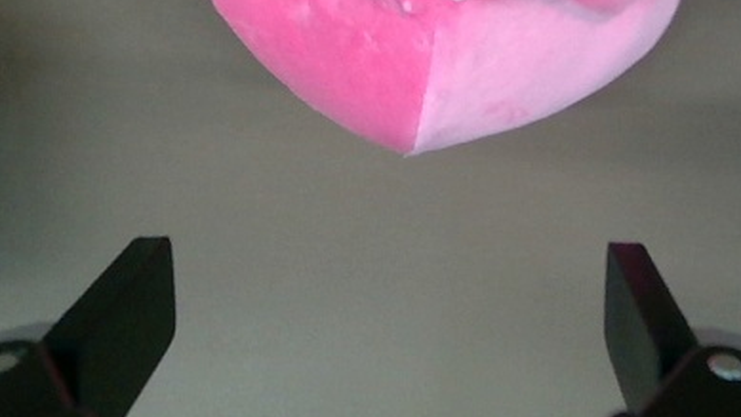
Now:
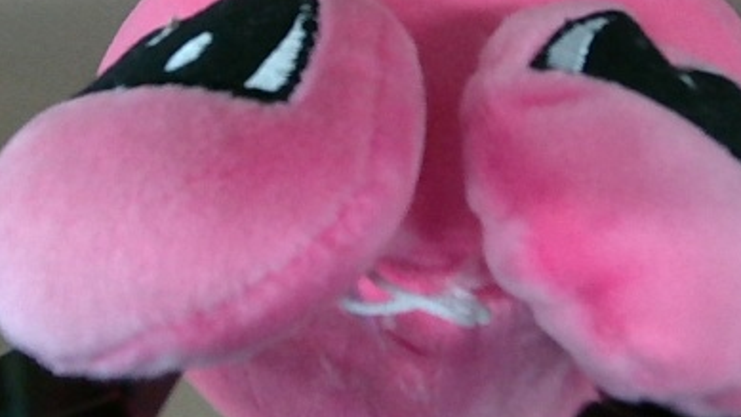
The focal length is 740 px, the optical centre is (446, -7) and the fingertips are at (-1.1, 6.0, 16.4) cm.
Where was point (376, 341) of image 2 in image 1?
[398, 18]
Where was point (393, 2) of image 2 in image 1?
out of view
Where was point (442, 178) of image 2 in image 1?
out of view
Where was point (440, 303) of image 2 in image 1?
out of view
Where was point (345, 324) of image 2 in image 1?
[379, 8]
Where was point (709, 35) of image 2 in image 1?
out of view
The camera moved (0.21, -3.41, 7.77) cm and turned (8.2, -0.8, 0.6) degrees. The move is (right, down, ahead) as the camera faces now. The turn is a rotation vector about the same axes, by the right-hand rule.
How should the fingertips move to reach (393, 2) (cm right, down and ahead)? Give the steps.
In image 1: out of view, so can't triangulate
Depth: about 16.4 cm
Right of the camera = (x - centre x) * depth / focal length = (393 - 446) * 16.4 / 740 = -1.2 cm
Down from the camera = (y - centre y) * depth / focal length = (2 - (-7)) * 16.4 / 740 = 0.2 cm
From the fingertips = (right, down, depth) - fingertips = (-1.2, 0.2, 16.4) - (-1.1, 6.0, 16.4) = (-0.1, -5.8, 0.0) cm
If I closed now, would that point be between the fingertips? no
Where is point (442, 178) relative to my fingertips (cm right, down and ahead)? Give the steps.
In image 1: out of view, so can't triangulate
Depth: about 15.0 cm
Right of the camera = (x - centre x) * depth / focal length = (442 - 446) * 15.0 / 740 = -0.1 cm
Down from the camera = (y - centre y) * depth / focal length = (178 - (-7)) * 15.0 / 740 = 3.8 cm
From the fingertips = (right, down, depth) - fingertips = (-0.1, 3.8, 15.0) - (-1.1, 6.0, 16.4) = (1.0, -2.2, -1.4) cm
If I closed now, would that point be between the fingertips? no
